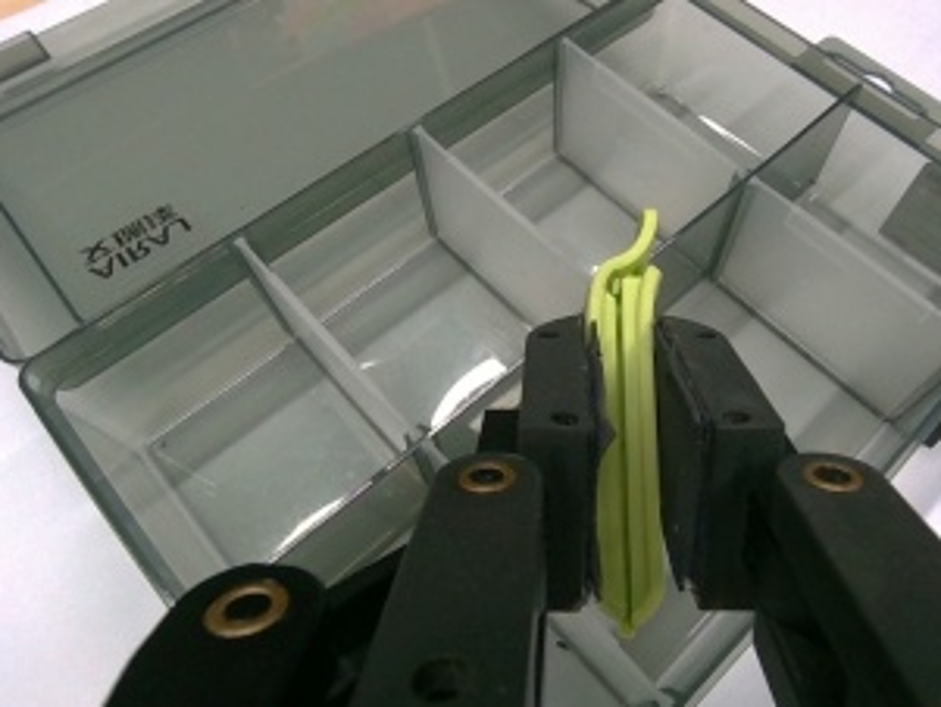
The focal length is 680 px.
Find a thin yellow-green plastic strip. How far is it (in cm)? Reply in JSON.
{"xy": [626, 308], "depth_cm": 9.5}
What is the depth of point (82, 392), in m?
0.141
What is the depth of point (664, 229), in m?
0.193
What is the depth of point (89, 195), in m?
0.193
